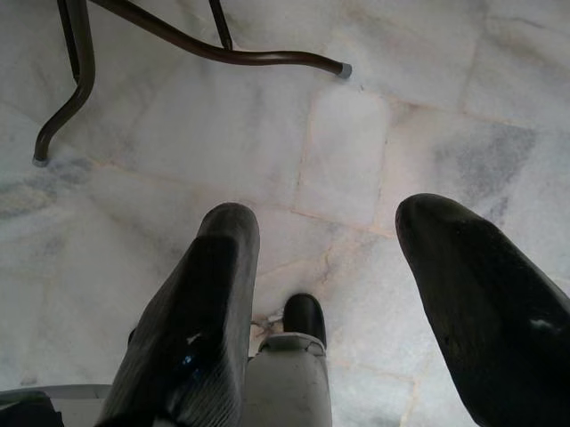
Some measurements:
Question: How far away does the curved table leg at (215, 49) sit from the point where this was shot? Roughly is fine.
Answer: Depth: 55 centimeters.

Question: Which is closer to the camera if you compare point (339, 157) and point (469, 222)?
Answer: Point (469, 222) is closest.

Question: Judging from the image, how far is the curved table leg at (215, 49) from point (296, 210)? Roughly is fine.
Answer: They're about 30 centimeters apart.

Question: Is distance camera to point (498, 79) smaller than 100 centimeters? (yes/no)
Answer: yes

Question: Kindly provide the distance between point (469, 222) and point (498, 79). Roughly is fine.
Answer: It comes to 74 centimeters.

